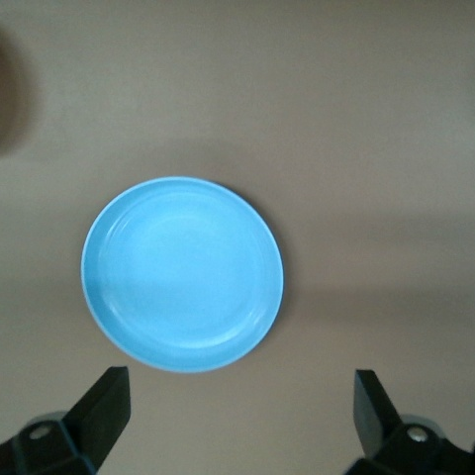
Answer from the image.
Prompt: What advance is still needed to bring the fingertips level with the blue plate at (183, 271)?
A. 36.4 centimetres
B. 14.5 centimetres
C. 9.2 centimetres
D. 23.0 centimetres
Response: D

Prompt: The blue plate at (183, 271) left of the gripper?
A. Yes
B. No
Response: A

